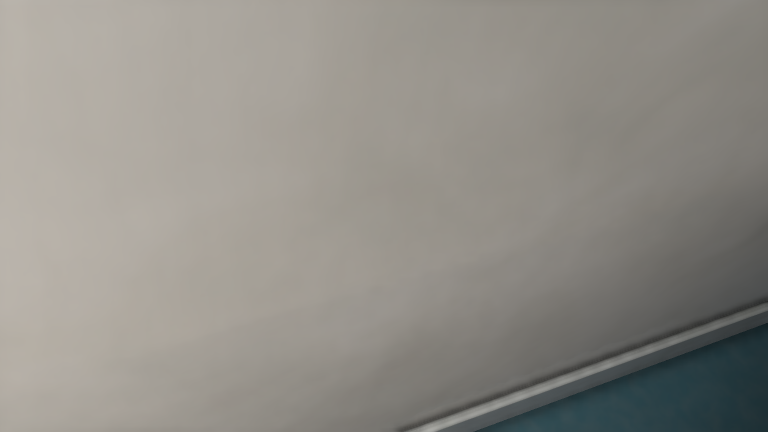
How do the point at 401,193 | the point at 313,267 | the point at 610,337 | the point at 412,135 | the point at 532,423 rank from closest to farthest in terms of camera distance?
the point at 412,135, the point at 401,193, the point at 313,267, the point at 610,337, the point at 532,423

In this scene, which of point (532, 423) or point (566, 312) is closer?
point (566, 312)

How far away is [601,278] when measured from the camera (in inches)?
50.08

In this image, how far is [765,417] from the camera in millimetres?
1756

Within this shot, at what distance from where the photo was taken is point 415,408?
1448 mm

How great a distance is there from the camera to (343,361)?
3.699 feet

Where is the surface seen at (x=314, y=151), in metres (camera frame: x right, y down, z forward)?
(-0.068, -0.063, 0.702)

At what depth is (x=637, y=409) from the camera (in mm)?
1732

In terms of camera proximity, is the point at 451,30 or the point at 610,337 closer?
the point at 451,30

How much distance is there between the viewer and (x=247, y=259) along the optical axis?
80.5cm

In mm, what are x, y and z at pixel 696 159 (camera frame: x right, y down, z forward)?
(453, -82, 1041)

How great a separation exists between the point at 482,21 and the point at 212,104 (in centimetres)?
25.2

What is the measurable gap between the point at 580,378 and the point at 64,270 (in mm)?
1248

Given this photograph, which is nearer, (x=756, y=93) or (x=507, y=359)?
(x=756, y=93)

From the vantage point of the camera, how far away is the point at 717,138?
1013 mm

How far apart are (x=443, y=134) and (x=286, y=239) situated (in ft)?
0.689

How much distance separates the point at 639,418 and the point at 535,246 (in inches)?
34.55

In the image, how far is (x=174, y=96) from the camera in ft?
1.909

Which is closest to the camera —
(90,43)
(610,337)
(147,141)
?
(90,43)

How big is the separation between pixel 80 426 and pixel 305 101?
0.605 m

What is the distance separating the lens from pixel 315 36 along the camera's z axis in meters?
0.589

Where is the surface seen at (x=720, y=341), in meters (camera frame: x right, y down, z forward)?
(0.879, 0.328, 1.874)

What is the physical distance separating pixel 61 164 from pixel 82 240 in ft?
0.351
